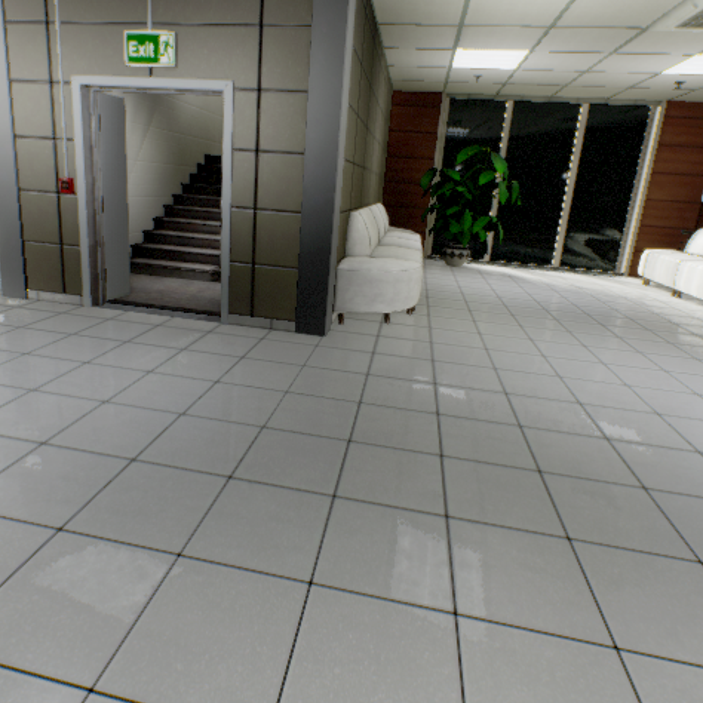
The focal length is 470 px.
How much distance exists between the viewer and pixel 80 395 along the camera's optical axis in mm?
2897

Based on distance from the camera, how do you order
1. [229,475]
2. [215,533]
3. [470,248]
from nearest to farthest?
[215,533], [229,475], [470,248]

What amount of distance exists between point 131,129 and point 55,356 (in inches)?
161

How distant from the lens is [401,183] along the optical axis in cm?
970

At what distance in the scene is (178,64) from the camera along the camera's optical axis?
3803 millimetres

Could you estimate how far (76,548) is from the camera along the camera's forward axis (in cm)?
179

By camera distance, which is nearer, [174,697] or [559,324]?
[174,697]

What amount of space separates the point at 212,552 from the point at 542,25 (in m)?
6.19

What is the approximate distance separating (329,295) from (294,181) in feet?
3.52

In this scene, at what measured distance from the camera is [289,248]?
4.21 m

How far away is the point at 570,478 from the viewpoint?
258 centimetres

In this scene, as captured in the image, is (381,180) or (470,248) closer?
(381,180)

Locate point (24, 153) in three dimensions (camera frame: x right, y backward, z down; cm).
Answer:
(-317, -424, -192)

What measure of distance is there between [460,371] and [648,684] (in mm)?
2452

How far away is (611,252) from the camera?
9817mm

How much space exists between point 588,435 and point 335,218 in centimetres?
255

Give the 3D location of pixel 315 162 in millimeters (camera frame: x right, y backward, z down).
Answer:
(-316, -3907, -1629)

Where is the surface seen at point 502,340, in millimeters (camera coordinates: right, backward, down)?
(1473, -4795, -134)

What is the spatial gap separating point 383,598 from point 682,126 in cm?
1052

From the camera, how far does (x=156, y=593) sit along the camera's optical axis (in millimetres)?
1653

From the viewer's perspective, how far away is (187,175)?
776cm

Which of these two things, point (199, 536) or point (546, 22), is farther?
point (546, 22)

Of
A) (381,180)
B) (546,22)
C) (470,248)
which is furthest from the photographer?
(470,248)
